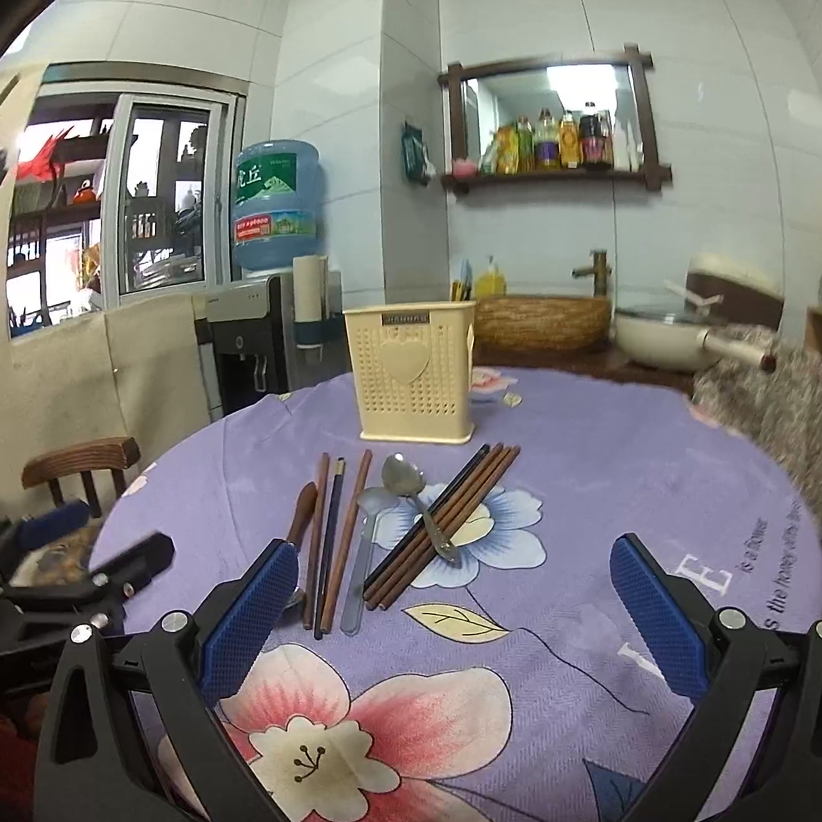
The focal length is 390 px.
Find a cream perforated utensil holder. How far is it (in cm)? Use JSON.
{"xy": [411, 354], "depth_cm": 40.9}
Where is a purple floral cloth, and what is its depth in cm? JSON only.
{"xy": [527, 629], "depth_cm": 18.7}
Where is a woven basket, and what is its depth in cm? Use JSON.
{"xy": [510, 322], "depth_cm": 88.5}
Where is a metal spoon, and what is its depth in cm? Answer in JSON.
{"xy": [404, 480], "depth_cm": 34.3}
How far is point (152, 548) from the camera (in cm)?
12.2
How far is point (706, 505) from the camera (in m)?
0.27
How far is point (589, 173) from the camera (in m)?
0.95
